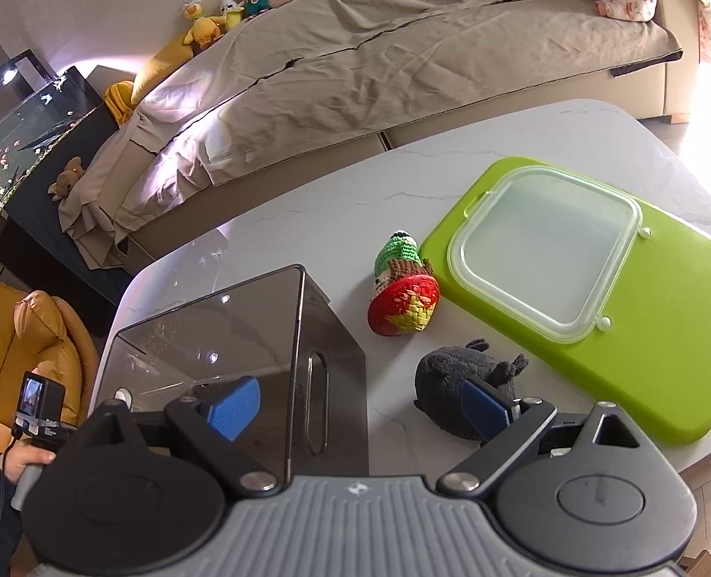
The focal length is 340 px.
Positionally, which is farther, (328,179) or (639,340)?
(328,179)

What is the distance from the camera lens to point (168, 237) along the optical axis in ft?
3.902

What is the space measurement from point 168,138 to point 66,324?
108.7 centimetres

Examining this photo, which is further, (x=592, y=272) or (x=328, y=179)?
(x=328, y=179)

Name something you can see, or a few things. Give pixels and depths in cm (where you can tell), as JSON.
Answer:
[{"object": "dark grey plush toy", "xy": [456, 372], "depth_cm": 24.8}, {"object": "lime-green plastic board", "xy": [636, 349], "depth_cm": 22.0}, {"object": "grey box", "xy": [247, 335]}, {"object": "clear square container lid", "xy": [544, 246]}]

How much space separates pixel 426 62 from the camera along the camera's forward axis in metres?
0.758

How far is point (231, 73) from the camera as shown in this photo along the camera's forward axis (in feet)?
4.026

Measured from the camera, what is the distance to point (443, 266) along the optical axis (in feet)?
1.178

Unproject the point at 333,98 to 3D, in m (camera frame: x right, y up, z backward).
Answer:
(-0.060, 0.525, -0.850)

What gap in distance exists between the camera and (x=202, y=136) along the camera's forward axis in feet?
3.399

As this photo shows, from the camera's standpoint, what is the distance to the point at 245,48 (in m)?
1.159

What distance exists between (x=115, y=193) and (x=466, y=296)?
1426 mm

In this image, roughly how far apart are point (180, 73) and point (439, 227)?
1522 mm

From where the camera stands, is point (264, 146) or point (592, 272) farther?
point (264, 146)

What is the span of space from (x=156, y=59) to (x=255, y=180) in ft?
3.353

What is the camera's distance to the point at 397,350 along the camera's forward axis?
0.353m

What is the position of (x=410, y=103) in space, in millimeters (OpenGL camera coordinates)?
(149, 509, -839)

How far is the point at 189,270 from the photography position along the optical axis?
63.6cm
